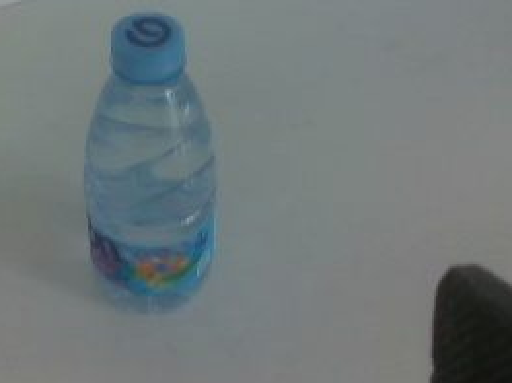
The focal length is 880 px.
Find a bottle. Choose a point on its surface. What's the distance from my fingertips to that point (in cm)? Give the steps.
Where the fingertips would meet: at (176, 345), depth ≈ 11.9 cm
Bottle: at (154, 164), depth ≈ 40.3 cm
Ahead = object depth - fingertip depth = 40.3 - 11.9 = 28.4 cm
Right of the fingertips ≈ 0.0 cm
Down from the fingertips ≈ -0.9 cm
Distance = √(ahead² + right² + down²) = √(28.4² + 0.0² + (-0.9)²) = 28.4 cm
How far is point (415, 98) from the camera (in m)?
0.591
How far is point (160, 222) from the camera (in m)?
0.424
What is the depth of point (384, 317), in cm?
46.3
